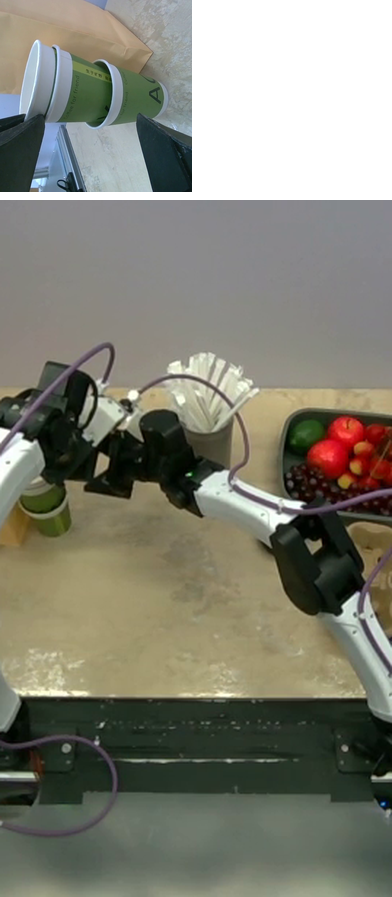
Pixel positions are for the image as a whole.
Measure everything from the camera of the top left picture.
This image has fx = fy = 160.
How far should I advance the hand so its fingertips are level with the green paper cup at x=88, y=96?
0.018 m
